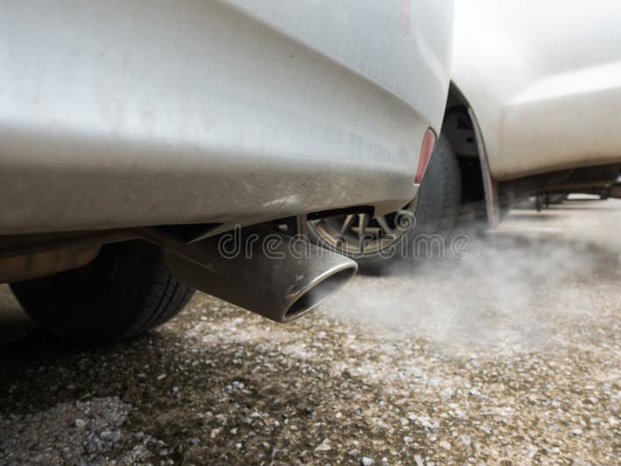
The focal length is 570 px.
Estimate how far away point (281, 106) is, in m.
0.619
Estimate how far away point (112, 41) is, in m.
0.499
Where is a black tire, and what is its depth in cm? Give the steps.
Location: (107, 295)
Edge pixels: (24, 309), (191, 288)
Size in pixels = √((191 − 24)² + (309 − 288)²) = 168 px
Actual size ≈ 31.2 cm
Distance = focal length × actual size / size in pixels = 570 × 31.2 / 168 = 105.9 cm
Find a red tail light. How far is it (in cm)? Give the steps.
Location: (425, 155)
Edge pixels: (417, 183), (431, 130)
Size in pixels = √((431 − 417)² + (183 − 130)²) = 55 px
Actual size ≈ 9.0 cm
Distance = focal length × actual size / size in pixels = 570 × 9.0 / 55 = 93.3 cm
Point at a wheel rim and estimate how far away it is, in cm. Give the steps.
Location: (365, 230)
Edge pixels: (319, 238), (414, 222)
Size in pixels = √((414 − 319)² + (238 − 222)²) = 96 px
Actual size ≈ 28.9 cm
Distance = focal length × actual size / size in pixels = 570 × 28.9 / 96 = 171.6 cm
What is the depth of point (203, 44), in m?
0.546
